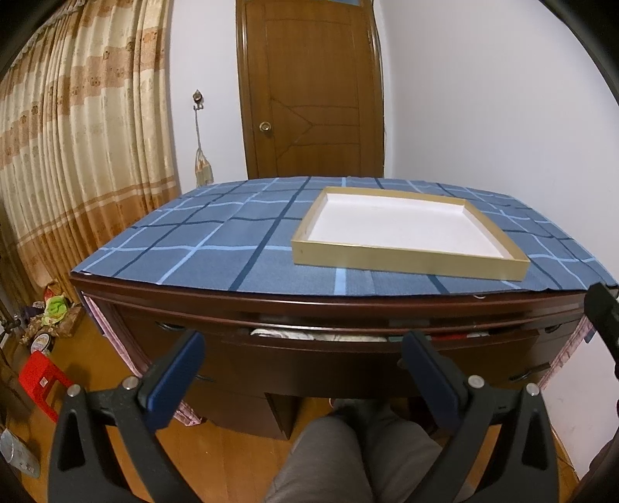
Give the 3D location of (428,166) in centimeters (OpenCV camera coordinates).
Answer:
(70.2, -55.2, 110.8)

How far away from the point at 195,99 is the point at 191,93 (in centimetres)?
6.2

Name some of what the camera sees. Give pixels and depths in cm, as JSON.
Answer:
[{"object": "blue checked cloth", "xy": [217, 236], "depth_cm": 36.8}, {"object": "dark brown wooden desk", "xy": [271, 302], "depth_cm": 23.8}, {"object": "flat tan tray", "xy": [406, 263], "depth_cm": 24.8}, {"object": "drawer", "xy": [371, 348], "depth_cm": 25.5}]

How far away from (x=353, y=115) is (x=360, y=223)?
4.205 feet

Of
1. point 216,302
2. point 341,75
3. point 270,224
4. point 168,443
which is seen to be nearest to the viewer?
point 216,302

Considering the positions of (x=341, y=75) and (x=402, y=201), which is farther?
(x=341, y=75)

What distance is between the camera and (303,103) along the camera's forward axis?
3.931ft

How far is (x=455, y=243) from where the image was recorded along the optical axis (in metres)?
0.309

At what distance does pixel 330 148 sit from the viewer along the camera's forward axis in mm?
1380

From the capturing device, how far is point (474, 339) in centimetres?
23.9

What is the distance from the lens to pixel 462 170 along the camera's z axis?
0.851 metres

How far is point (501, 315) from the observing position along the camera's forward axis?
0.222 metres

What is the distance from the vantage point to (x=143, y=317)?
392 mm

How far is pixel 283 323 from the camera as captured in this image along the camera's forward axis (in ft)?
0.885

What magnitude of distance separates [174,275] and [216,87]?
136.5 centimetres

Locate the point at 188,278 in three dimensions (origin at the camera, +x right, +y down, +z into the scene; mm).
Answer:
(-139, 17, 266)

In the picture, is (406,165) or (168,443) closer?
(168,443)

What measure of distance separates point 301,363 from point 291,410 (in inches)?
22.97
